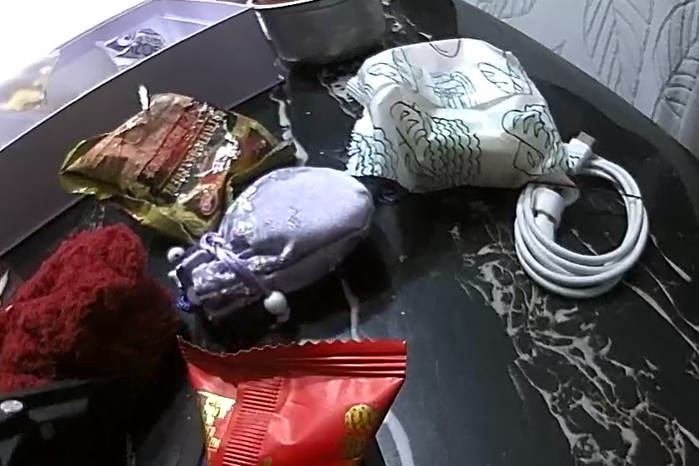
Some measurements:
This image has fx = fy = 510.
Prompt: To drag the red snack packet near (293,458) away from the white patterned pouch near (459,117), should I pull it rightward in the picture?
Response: No

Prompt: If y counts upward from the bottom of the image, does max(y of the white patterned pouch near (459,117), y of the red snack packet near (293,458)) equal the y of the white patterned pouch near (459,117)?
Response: Yes

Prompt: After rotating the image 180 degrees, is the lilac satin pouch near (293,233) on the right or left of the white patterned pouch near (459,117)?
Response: Right

